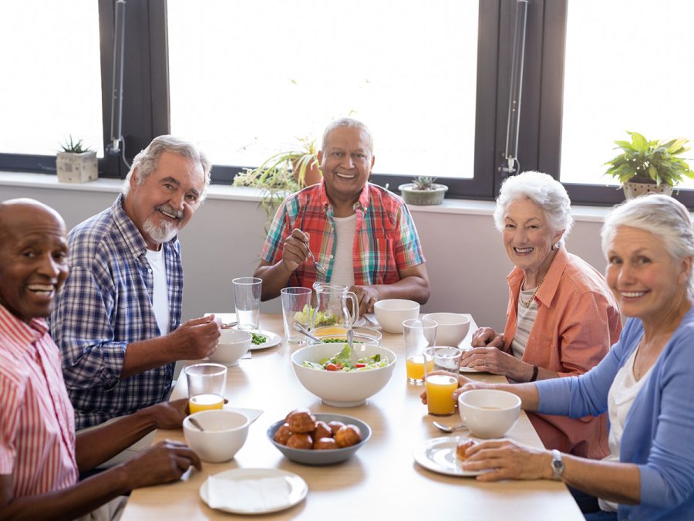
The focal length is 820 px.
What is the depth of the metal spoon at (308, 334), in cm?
241.8
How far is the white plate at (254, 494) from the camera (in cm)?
155.7
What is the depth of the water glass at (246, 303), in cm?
246.9
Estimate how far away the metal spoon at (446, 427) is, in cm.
184.7
